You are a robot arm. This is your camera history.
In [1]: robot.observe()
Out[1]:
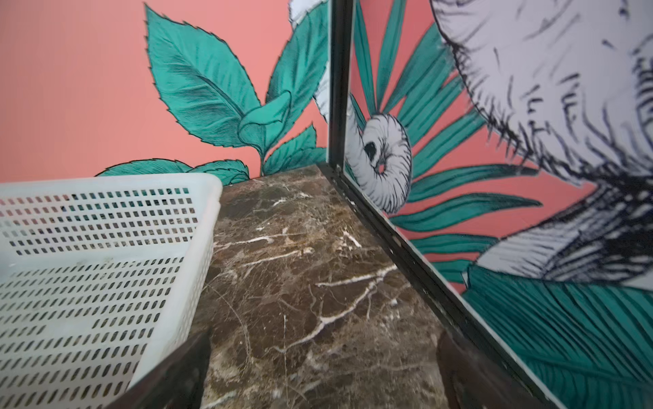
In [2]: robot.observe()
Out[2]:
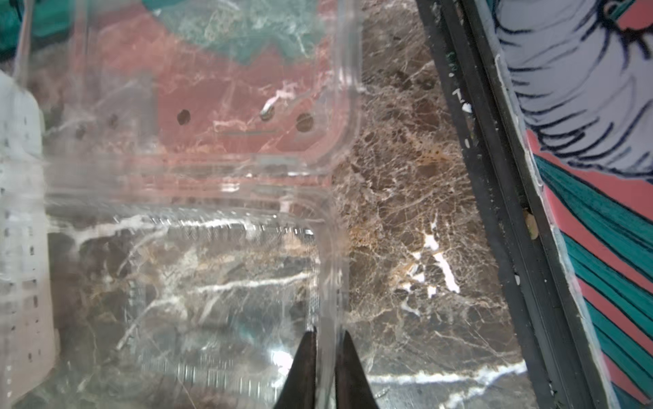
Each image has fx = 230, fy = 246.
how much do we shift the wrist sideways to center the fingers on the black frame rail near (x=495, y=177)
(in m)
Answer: right: 0.119m
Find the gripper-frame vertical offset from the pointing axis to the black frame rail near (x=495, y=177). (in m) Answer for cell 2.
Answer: up: 0.035m
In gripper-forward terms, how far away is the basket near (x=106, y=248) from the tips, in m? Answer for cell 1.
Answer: 0.208m
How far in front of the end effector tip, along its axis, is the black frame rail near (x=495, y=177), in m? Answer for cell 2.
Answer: 0.092m
